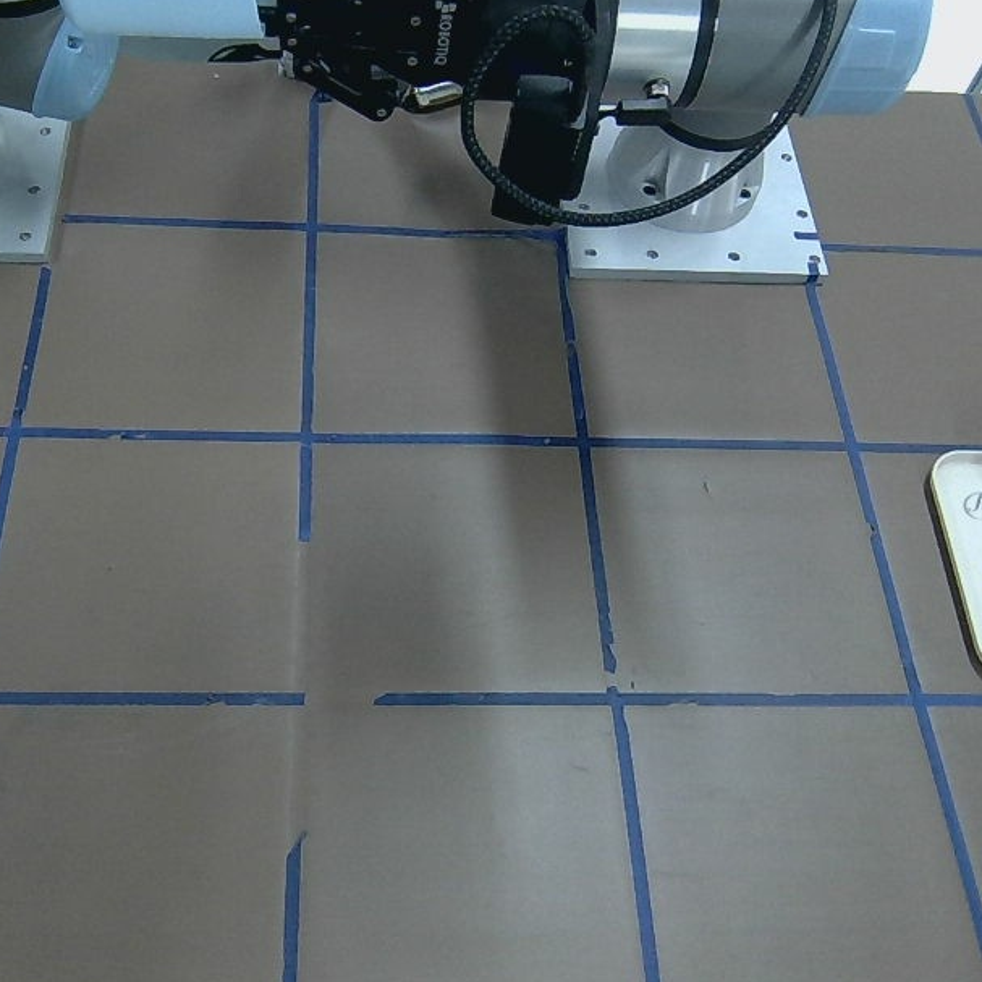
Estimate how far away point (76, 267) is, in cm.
104.5
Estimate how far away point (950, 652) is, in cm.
89.7
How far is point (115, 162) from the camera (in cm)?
112.4
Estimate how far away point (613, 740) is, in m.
0.846
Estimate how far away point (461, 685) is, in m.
0.863
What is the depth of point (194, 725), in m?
0.836
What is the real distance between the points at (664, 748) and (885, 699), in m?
0.183
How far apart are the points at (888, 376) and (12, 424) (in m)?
0.788
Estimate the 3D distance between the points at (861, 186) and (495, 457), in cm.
52.2
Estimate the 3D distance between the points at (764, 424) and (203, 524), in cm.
50.0
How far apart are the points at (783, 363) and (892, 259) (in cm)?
18.2
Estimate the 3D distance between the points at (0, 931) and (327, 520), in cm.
39.0
